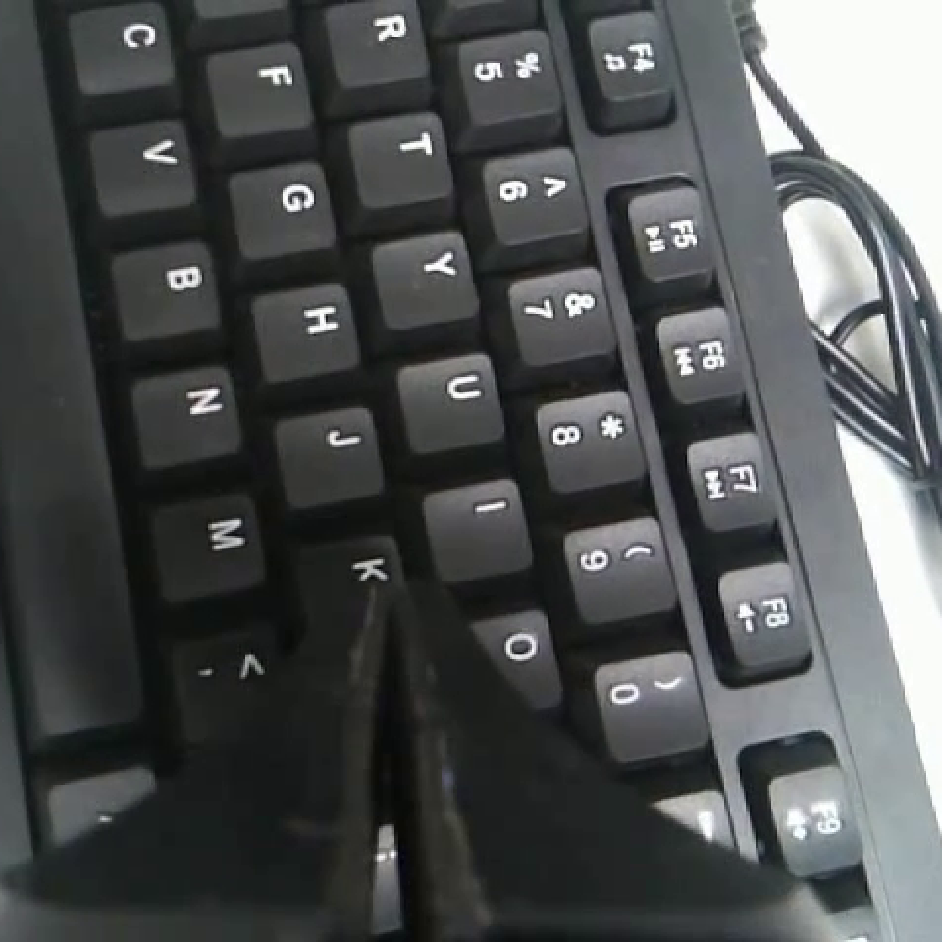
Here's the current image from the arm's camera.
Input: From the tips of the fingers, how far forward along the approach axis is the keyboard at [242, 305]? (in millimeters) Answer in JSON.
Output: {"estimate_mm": 41}
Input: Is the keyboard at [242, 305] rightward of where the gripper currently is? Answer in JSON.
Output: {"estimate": false}
